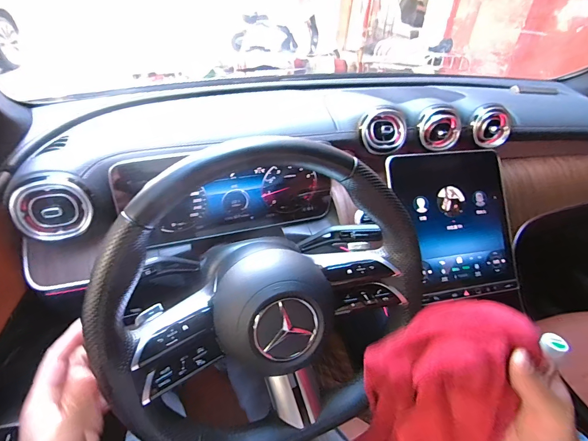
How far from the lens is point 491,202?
2.151 feet

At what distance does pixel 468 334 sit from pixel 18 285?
55.3 cm

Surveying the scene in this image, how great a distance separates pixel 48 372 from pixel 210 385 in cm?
53.6

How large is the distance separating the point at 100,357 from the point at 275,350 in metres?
0.163

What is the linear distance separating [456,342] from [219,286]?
0.240m

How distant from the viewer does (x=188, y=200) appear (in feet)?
1.702

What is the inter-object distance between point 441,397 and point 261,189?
0.383 meters

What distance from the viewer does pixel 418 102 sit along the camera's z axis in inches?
26.00

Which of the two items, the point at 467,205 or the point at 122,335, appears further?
the point at 467,205

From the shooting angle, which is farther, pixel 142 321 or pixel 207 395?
pixel 207 395

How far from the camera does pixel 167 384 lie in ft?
1.108

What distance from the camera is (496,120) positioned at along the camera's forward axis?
26.77 inches

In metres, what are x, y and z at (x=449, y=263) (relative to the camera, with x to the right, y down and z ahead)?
(0.292, 0.082, 0.625)

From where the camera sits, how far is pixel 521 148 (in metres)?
0.840

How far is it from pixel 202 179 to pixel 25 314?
44.8 centimetres

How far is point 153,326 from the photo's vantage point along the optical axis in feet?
1.136

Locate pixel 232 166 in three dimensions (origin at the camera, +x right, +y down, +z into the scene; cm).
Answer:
(-6.2, -5.4, 33.8)

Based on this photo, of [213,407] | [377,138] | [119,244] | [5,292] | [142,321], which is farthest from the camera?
[213,407]

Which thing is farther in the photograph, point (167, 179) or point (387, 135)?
point (387, 135)

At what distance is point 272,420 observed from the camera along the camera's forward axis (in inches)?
15.49

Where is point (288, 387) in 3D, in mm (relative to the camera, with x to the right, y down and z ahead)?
(-7, 204, 405)

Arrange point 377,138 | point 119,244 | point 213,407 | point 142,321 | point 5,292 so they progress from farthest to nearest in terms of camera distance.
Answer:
point 213,407, point 377,138, point 5,292, point 142,321, point 119,244

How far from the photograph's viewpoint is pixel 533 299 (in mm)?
1346
